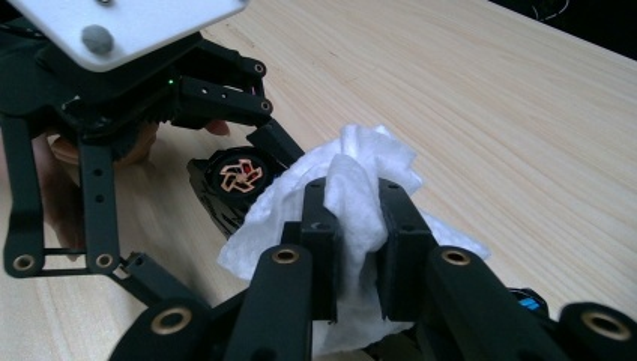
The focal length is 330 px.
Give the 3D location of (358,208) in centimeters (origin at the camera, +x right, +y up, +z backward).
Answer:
(1.0, -0.7, -8.1)

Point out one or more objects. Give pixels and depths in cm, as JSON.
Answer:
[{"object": "white wipe", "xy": [361, 187], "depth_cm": 8.7}]

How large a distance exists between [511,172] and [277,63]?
0.212 metres

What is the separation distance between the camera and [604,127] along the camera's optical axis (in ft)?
0.856

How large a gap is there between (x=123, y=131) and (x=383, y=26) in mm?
311

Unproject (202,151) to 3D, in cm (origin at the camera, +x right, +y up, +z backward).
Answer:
(-8.0, 2.0, -22.4)

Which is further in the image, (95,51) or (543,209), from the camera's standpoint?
(543,209)

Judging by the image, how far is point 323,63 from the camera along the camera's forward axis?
0.303 metres

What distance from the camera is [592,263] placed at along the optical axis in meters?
0.181

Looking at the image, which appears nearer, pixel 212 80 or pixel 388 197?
pixel 388 197

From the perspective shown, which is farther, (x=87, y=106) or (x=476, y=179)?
(x=476, y=179)

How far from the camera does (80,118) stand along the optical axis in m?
0.119

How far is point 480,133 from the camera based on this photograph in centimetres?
24.9

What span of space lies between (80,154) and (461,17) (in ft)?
1.353

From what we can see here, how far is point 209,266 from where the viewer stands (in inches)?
6.73

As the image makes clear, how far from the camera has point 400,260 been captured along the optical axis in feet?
0.240

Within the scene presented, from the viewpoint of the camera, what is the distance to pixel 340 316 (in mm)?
88

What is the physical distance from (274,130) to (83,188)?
9.0 cm
